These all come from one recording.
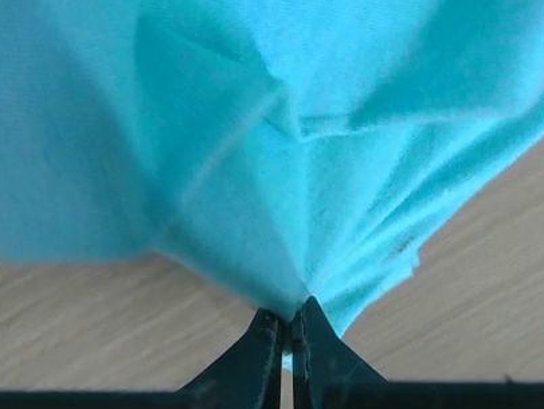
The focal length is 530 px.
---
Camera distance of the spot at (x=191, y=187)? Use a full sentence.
The image puts the spot at (x=191, y=187) at a depth of 13.4 centimeters.
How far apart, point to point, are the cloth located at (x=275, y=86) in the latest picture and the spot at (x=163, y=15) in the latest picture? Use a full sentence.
The Euclidean distance from the cloth located at (x=275, y=86) in the latest picture to the spot at (x=163, y=15) in the latest picture measures 2.9 centimeters.
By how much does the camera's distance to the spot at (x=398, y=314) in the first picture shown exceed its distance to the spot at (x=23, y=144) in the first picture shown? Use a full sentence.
The offset in depth of the spot at (x=398, y=314) in the first picture shown relative to the spot at (x=23, y=144) in the first picture shown is 8.0 centimeters.
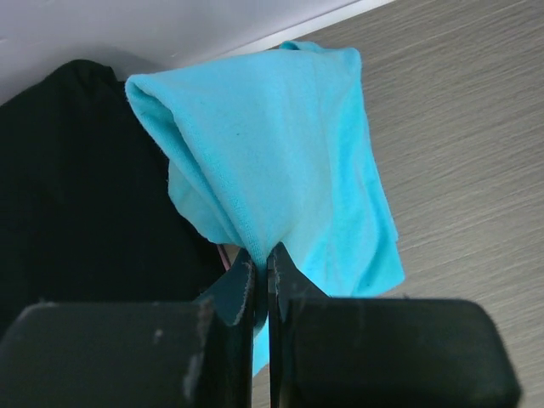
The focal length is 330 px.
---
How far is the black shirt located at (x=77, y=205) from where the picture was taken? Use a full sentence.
In this image, the depth of the black shirt located at (x=77, y=205) is roughly 22.5 centimeters.
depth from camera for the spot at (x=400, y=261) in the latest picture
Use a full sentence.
The estimated depth of the spot at (x=400, y=261) in the latest picture from the camera is 29.1 centimeters.
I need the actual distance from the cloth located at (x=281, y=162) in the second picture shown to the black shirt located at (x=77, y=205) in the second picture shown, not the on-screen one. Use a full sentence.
The actual distance between the cloth located at (x=281, y=162) in the second picture shown and the black shirt located at (x=77, y=205) in the second picture shown is close to 15.7 centimeters.
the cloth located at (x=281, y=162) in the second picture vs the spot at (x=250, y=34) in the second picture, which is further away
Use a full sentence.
From the camera's viewpoint, the farther of the cloth located at (x=281, y=162) in the second picture and the spot at (x=250, y=34) in the second picture is the spot at (x=250, y=34) in the second picture.
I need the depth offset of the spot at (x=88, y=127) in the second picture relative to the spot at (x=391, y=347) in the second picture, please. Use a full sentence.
The camera's distance to the spot at (x=88, y=127) in the second picture is greater than its distance to the spot at (x=391, y=347) in the second picture by 20.1 centimeters.
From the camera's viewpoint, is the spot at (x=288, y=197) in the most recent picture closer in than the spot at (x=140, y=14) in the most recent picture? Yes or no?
yes
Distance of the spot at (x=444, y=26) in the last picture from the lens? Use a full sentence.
The range from the camera to the spot at (x=444, y=26) in the last picture is 29.8 centimeters.
